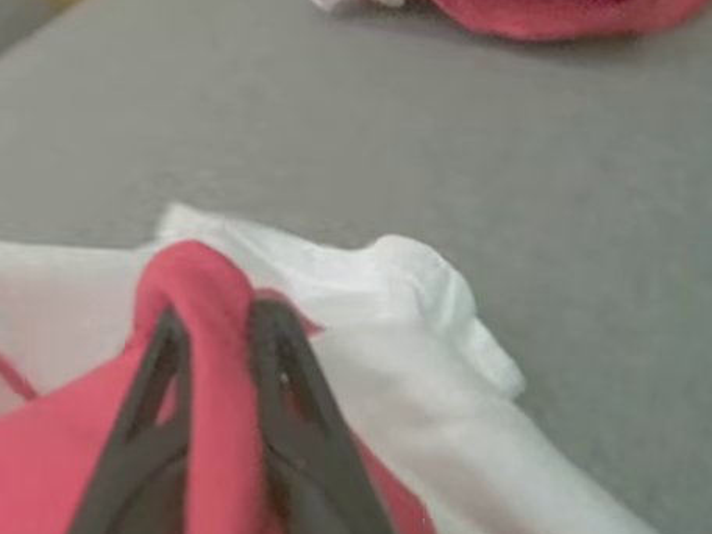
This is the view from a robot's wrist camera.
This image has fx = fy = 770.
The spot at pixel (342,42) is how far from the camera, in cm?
35.9 cm
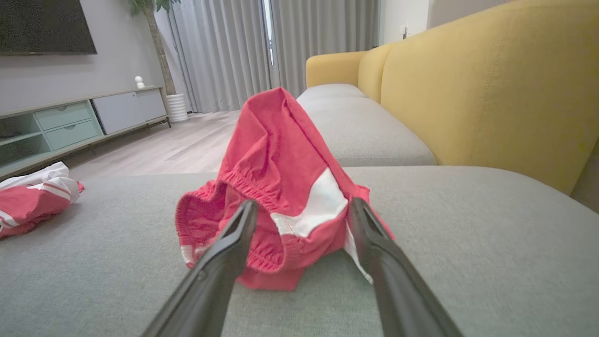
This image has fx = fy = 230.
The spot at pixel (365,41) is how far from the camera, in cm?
338.3 cm
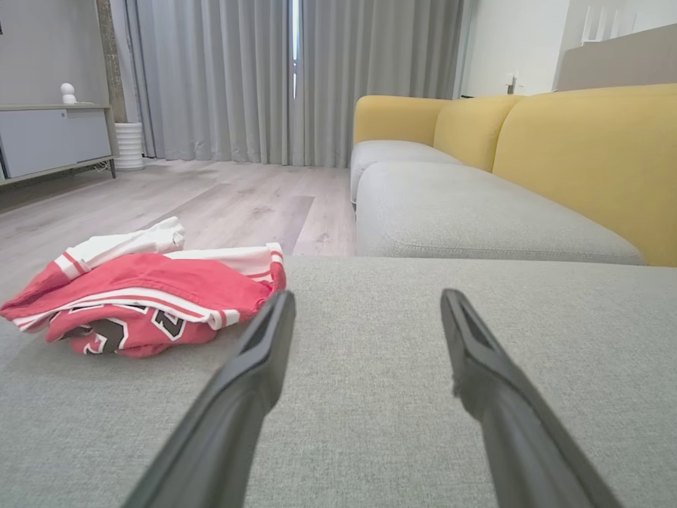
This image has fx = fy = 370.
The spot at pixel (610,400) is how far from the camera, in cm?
24.0 cm
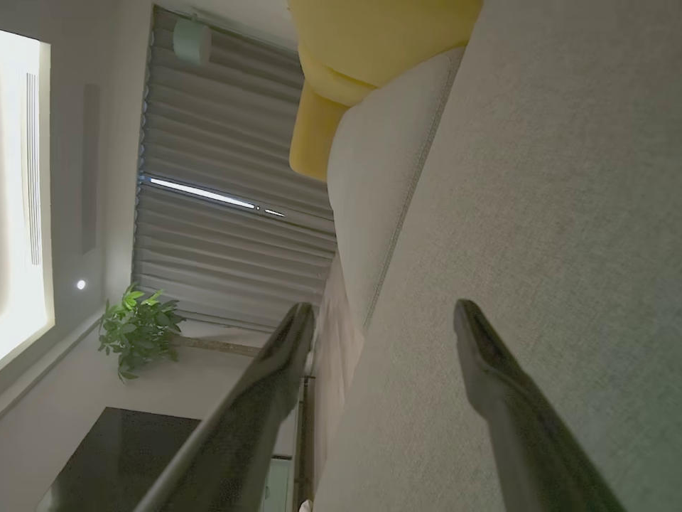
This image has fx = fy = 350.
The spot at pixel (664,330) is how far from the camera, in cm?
10.5 cm
